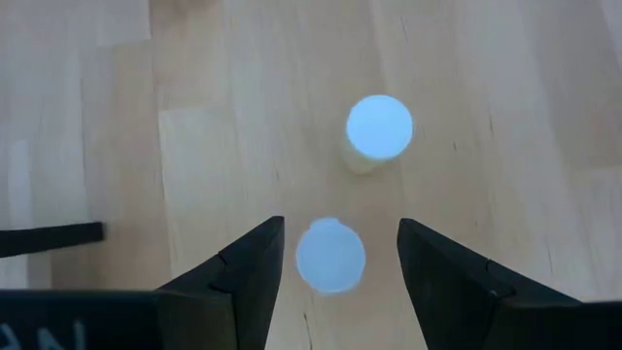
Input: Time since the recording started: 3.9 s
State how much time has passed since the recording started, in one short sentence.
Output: 3.9 s have passed since the recording started.
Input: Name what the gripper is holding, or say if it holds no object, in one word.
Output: Nothing
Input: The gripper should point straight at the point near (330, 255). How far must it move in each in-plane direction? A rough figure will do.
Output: left: 0 cm, down: 1 cm
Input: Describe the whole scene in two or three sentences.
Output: Two pale objects with round white tops stand on a light wooden surface, seen from above. Black gripper jaws are open on either side of the nearer one. A dark bar also reaches in from the left edge.
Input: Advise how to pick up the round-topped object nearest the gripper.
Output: Center the jaws, then close gently.
